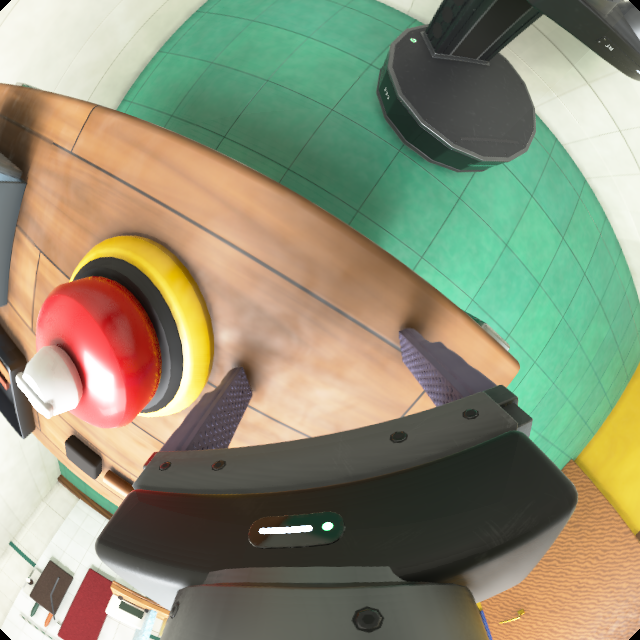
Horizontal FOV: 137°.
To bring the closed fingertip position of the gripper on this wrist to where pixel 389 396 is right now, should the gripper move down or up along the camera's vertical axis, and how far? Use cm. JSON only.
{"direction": "down", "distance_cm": 2.6}

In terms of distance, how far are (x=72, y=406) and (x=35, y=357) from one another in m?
0.03

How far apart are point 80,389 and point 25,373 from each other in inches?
1.38

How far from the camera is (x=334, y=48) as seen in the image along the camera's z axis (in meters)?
0.69

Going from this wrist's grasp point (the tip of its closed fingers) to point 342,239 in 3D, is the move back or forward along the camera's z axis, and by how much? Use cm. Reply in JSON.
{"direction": "back", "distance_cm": 2.3}

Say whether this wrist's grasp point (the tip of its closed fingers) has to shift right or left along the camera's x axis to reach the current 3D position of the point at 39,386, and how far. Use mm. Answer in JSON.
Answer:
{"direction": "left", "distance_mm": 140}

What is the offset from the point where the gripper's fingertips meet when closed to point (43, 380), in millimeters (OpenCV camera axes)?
(-139, -1, -103)

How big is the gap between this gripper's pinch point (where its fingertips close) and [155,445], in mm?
194

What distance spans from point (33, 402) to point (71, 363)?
0.03 m

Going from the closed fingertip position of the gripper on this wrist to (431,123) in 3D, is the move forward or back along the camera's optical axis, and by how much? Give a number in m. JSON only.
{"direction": "forward", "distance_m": 0.412}

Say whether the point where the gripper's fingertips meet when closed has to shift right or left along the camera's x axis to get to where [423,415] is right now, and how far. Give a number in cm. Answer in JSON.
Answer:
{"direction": "right", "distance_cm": 2.7}

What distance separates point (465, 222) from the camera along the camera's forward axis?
3.000ft

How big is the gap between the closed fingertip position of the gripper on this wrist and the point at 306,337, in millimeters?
23

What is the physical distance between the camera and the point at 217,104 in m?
0.77

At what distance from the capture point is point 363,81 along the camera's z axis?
0.75m

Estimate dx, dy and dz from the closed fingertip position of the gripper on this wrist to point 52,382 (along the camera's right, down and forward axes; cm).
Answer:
(-13.6, 0.0, -9.9)

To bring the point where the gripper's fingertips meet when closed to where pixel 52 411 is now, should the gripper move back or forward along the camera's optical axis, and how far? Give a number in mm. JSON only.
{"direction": "back", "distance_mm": 102}

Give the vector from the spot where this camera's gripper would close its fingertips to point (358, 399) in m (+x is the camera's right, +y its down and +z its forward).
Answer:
(0.027, 0.028, 0.010)

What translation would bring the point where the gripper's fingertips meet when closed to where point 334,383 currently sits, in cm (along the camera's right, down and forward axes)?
(0.9, 1.4, 0.6)

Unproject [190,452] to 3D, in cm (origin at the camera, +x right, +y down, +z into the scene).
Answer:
(-4.2, 4.3, 7.3)
